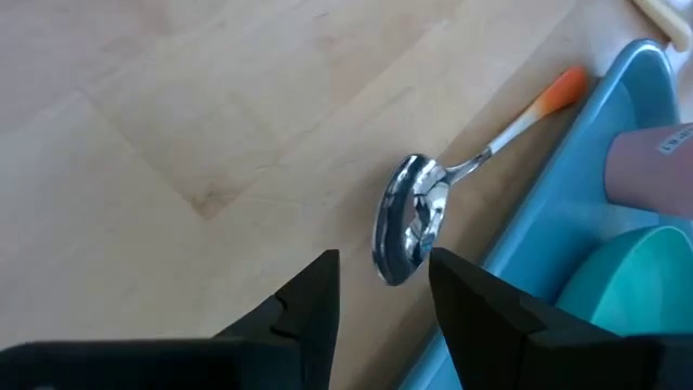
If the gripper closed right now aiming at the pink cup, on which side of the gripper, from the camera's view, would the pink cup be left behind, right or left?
Right
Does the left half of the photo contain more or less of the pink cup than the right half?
Less
